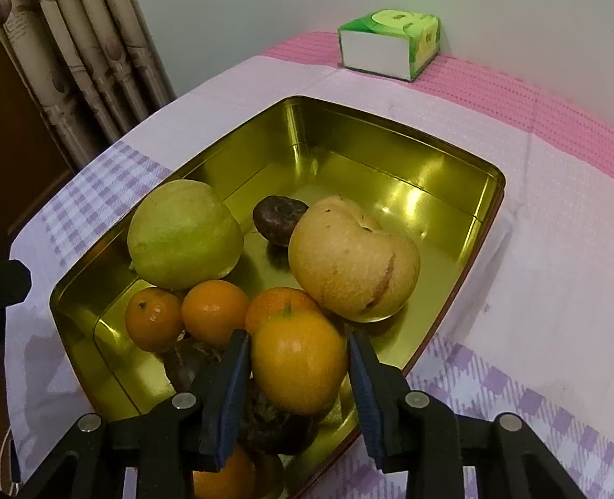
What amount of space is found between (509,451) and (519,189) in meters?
0.225

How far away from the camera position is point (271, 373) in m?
0.100

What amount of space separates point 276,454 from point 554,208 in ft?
0.839

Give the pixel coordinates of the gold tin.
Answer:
(491, 194)

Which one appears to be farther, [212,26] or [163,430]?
[212,26]

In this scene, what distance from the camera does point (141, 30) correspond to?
0.771 m

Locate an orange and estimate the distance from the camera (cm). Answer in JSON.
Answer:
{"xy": [300, 362], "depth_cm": 9.8}

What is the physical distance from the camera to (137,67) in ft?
2.754

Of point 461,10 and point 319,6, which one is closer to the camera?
point 461,10

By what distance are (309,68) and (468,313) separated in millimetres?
362

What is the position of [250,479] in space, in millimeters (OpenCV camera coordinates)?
(-23, 96, 109)

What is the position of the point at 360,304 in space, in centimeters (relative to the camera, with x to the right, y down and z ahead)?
(2.3, 2.3, 13.6)

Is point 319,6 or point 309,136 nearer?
point 309,136

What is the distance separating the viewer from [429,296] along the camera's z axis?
0.574 ft

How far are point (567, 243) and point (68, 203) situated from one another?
469 millimetres

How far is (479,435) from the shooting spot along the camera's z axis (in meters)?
0.065

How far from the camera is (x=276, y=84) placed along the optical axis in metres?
0.362

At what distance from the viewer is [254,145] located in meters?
0.238

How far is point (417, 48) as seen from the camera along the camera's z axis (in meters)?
0.306
